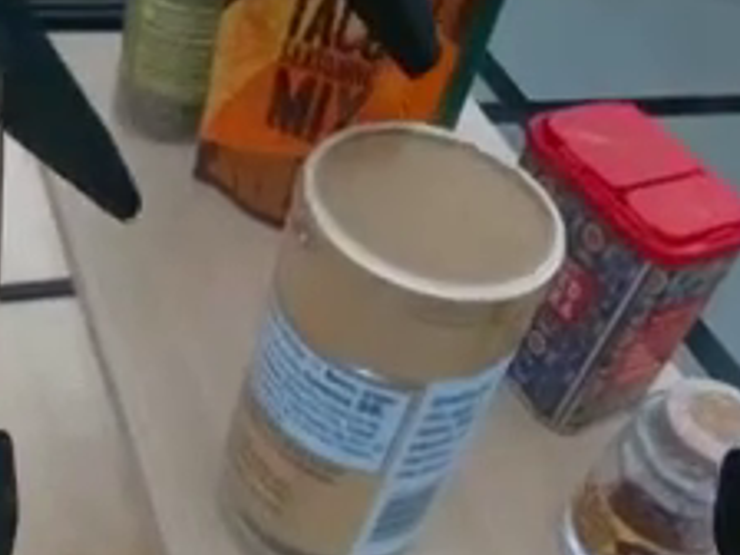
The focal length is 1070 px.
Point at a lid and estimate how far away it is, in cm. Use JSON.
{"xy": [668, 203], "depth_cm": 30.3}
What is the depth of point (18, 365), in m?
0.511
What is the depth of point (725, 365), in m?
1.744
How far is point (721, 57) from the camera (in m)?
2.544
